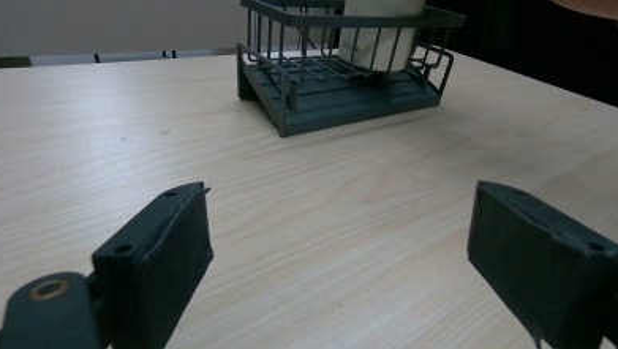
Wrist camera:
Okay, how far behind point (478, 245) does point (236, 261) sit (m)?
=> Something like 0.098 m.
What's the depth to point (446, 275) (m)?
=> Looks like 0.202 m.
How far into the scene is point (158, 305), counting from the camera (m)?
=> About 0.070 m.
